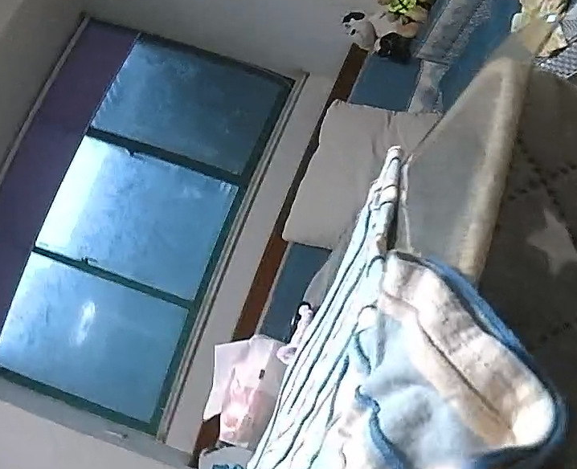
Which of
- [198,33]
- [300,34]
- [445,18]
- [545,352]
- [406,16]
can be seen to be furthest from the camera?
[198,33]

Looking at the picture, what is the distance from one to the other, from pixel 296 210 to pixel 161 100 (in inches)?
58.09

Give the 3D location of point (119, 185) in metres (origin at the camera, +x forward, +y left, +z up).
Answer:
(3.171, 0.917, 0.290)

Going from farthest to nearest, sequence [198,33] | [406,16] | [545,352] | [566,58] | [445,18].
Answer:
[198,33]
[406,16]
[445,18]
[566,58]
[545,352]

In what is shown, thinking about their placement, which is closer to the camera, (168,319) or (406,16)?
(406,16)

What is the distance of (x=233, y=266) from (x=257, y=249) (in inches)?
5.62

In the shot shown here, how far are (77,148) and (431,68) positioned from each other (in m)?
1.92

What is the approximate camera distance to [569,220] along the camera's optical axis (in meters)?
0.20

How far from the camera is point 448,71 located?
2260mm

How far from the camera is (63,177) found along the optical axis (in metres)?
3.14

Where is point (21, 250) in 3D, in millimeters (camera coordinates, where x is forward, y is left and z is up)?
(3024, 1448, -21)

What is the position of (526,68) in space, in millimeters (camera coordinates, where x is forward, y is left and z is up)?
(228, -94, 73)

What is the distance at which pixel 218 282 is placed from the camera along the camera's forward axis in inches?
114.59

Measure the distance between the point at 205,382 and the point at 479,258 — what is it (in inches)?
106.32

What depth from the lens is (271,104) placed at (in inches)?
130.69

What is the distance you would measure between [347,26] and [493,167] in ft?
8.22

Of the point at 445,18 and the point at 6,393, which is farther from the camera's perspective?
the point at 6,393

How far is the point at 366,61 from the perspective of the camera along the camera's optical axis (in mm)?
2512

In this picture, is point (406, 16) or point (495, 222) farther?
point (406, 16)

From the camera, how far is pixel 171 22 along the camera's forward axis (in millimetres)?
3202

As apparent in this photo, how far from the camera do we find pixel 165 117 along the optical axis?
10.754 feet

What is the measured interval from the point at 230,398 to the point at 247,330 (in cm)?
179.9

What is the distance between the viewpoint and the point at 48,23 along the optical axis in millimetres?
2998
